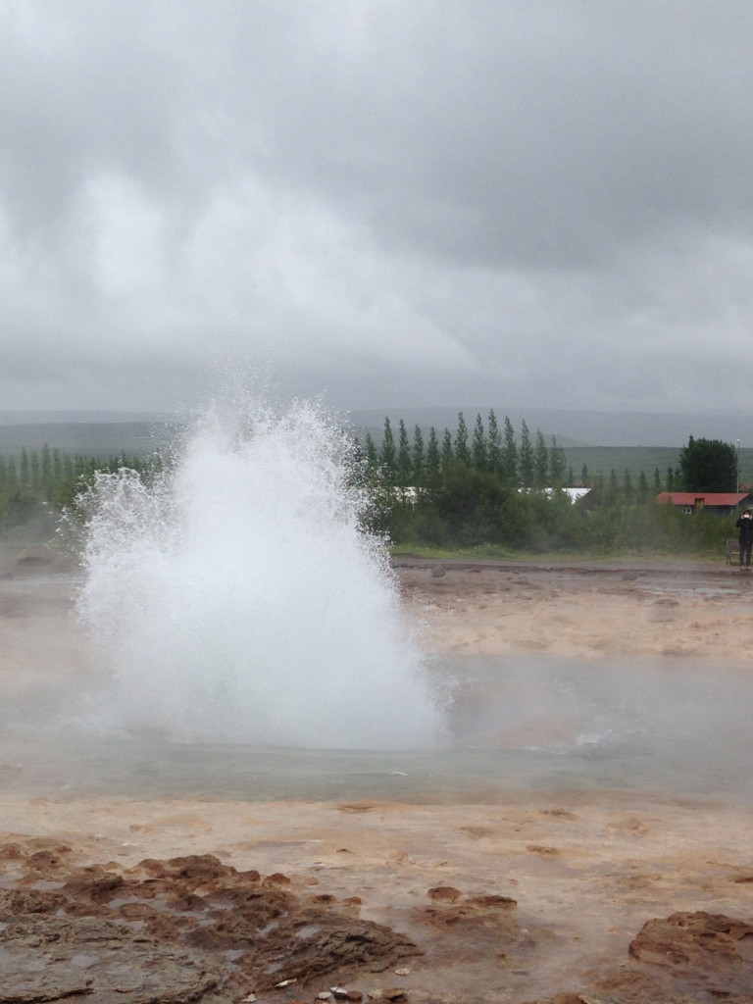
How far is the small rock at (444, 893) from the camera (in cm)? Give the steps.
Edges: (427, 892), (461, 895)
True size ≈ 17.7 cm
Size in pixels = √((461 - 427)² + (895 - 892)²) = 34 px
Focal length ≈ 1060 px
Depth = focal length × true size / size in pixels = 1060 × 17.7 / 34 = 551.8 cm
